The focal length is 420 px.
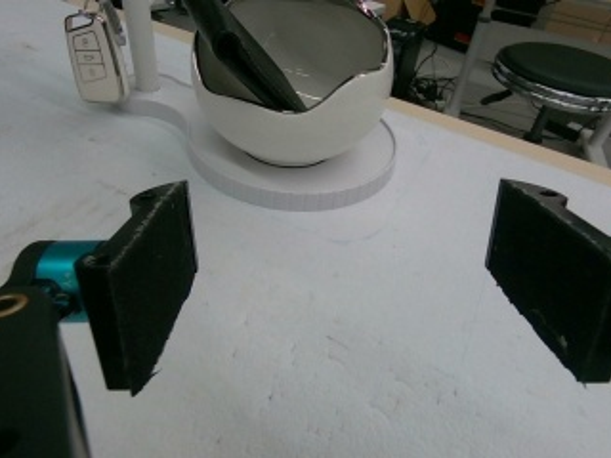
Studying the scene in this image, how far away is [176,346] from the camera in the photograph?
0.20 metres

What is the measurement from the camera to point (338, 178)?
0.968 feet

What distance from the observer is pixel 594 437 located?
0.19 m

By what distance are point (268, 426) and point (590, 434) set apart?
0.15 meters

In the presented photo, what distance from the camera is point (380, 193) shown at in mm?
308

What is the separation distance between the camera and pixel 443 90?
200.9 cm

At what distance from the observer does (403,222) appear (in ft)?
0.94

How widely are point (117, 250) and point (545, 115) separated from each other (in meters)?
1.19

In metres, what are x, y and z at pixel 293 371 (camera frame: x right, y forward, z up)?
(-0.006, 0.197, -0.068)

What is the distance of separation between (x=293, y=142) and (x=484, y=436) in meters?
0.18

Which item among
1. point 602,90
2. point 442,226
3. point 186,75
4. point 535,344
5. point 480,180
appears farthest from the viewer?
point 602,90

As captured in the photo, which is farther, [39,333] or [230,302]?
[230,302]

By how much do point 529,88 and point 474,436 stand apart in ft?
3.10

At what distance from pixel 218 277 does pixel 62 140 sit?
18.9 cm

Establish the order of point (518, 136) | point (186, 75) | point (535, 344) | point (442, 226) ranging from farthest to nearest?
1. point (518, 136)
2. point (186, 75)
3. point (442, 226)
4. point (535, 344)

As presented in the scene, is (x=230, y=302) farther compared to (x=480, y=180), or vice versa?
(x=480, y=180)

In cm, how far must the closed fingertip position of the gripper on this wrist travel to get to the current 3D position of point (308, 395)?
10.4

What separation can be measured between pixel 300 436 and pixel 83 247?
0.431 ft

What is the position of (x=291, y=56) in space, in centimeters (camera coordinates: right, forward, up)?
(-1.1, 31.6, 13.2)

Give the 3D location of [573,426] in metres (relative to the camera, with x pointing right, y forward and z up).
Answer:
(0.125, 0.190, -0.092)

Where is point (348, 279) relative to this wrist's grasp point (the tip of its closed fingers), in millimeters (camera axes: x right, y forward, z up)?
(15, 131, -23)

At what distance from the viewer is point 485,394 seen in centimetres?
19.8

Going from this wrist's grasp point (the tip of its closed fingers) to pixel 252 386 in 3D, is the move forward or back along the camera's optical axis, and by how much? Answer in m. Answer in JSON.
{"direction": "forward", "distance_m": 0.077}

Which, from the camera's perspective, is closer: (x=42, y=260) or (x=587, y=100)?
(x=42, y=260)

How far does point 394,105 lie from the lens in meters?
0.45

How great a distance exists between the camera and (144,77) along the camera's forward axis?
35.8cm

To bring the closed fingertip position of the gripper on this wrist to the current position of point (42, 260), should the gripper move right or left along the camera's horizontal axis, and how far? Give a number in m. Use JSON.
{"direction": "left", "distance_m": 0.062}
